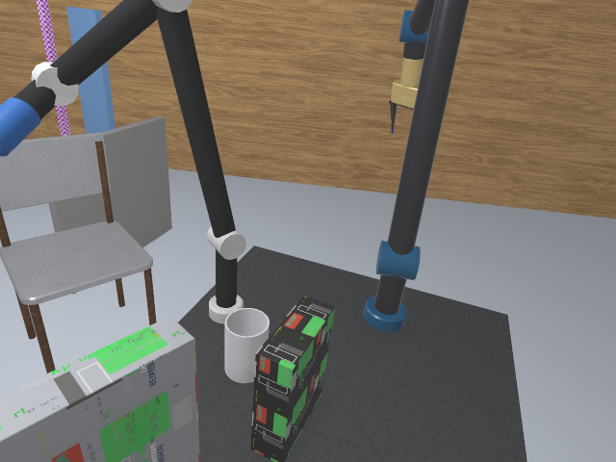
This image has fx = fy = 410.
the box @ <290, 377> camera range (centimetres): 56
nearest to cam (the surface at <600, 385>|the mug @ <243, 346>): mug @ <243, 346>
further back: the surface at <32, 120> or the surface at <379, 301>: surface at <379, 301>
depth to the surface at <199, 312> (centimetres): 94
farther from camera (the surface at <383, 291> vs the surface at <432, 408>): surface at <383, 291>
the surface at <491, 365> depth estimate (centimetres): 89
